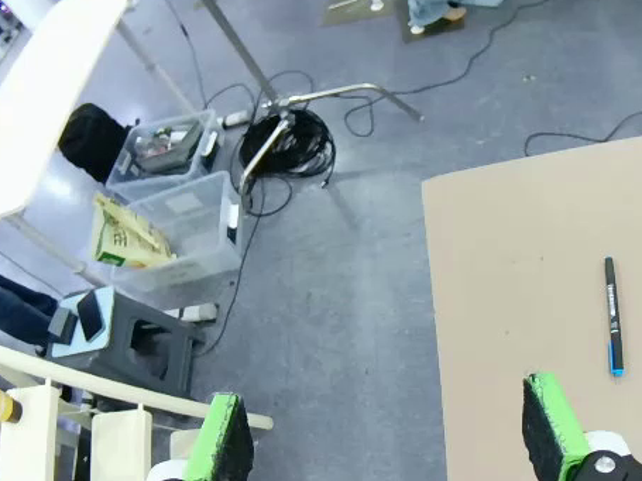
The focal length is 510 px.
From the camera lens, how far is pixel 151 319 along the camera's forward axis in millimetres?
1557

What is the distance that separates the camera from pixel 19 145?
4.091 feet

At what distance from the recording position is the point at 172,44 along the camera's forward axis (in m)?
3.074

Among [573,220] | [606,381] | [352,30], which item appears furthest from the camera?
[352,30]

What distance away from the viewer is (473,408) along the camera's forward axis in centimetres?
48.5

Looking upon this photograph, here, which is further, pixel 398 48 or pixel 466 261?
pixel 398 48

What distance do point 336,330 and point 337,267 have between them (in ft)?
0.737

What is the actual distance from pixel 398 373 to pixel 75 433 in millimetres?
1256

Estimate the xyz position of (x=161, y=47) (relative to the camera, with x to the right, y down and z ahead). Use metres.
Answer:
(-1.072, -1.278, 3.128)

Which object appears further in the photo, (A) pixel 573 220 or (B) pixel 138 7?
(B) pixel 138 7

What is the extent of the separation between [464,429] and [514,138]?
1422 millimetres

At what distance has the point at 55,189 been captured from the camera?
269.6cm

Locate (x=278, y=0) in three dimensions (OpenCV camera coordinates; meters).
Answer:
(-0.268, -1.412, 2.789)

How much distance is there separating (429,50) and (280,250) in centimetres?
107.4

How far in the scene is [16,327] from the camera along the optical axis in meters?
1.711

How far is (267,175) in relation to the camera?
2.059 metres

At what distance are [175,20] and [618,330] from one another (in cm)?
350.7

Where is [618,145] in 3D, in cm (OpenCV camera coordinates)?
(37.1, -12.2, 55.9)

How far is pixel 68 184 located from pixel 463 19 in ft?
7.364

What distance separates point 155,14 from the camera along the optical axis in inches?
136.70

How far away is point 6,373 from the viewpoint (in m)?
1.016

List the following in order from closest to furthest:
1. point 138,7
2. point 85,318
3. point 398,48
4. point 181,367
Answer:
point 85,318, point 181,367, point 398,48, point 138,7
